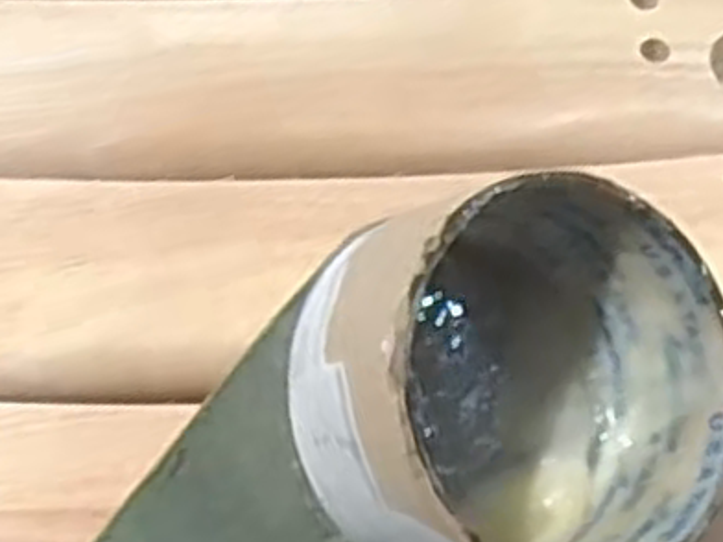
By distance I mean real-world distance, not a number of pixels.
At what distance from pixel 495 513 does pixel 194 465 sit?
0.07 m

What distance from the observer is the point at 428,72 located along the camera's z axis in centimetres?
42.0

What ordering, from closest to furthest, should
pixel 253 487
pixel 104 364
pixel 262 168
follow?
pixel 253 487 → pixel 104 364 → pixel 262 168

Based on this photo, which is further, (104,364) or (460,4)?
(460,4)

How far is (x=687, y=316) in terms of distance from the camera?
0.27 m

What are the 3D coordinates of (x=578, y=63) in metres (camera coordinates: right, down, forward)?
(0.072, -0.069, 0.423)

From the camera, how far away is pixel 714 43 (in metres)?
0.43

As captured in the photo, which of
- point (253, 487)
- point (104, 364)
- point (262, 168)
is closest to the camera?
point (253, 487)

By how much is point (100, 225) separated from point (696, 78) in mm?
200

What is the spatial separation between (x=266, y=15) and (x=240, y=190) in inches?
2.84

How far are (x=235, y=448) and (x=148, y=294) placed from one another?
0.12 meters

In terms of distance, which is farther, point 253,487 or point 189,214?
point 189,214

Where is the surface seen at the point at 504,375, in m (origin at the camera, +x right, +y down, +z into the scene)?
(0.033, 0.024, 0.296)

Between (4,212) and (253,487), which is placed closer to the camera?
(253,487)

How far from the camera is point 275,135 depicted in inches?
16.00

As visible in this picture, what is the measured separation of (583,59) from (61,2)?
0.18 meters

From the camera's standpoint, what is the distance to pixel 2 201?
388 millimetres

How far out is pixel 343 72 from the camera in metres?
0.42

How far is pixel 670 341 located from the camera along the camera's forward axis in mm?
279

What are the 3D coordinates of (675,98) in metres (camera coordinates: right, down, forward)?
(0.102, -0.056, 0.418)

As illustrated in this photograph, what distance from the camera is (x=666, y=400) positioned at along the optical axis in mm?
280

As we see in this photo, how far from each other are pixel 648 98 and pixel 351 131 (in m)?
0.10

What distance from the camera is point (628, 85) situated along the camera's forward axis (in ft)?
1.38
